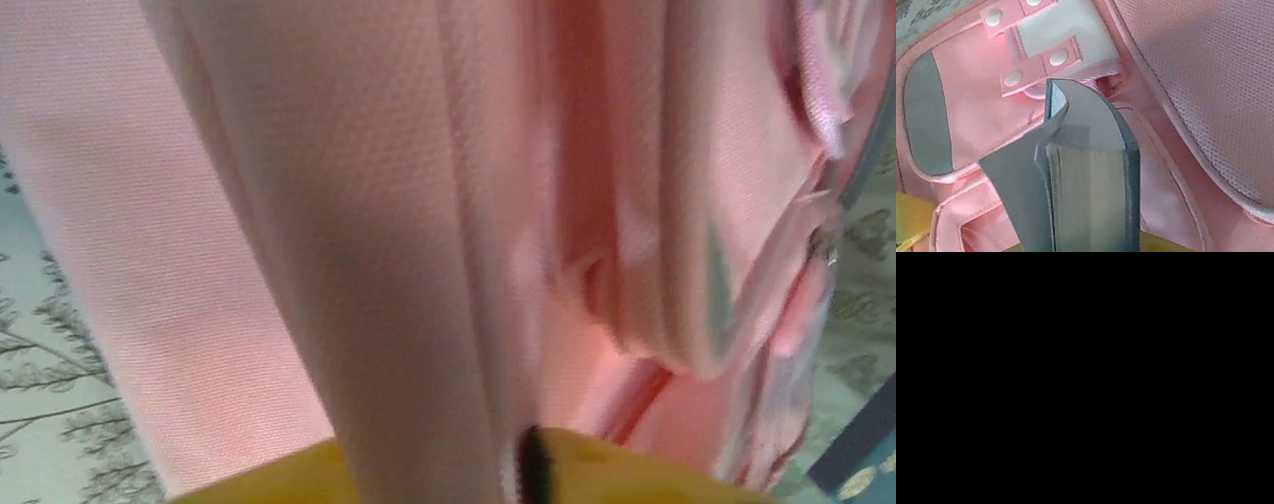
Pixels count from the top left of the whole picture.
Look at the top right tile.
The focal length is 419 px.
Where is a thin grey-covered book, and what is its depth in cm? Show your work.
Position in the image: (1085, 191)
Edges: (1022, 245), (1139, 194)
Size in pixels = √((1139 − 1022)² + (245 − 194)²) = 128 px
Real size ≈ 1.9 cm
Depth = focal length × real size ÷ size in pixels = 419 × 1.9 ÷ 128 = 6.2 cm
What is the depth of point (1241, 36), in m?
0.23
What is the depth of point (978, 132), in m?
0.27
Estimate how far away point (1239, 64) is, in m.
0.23
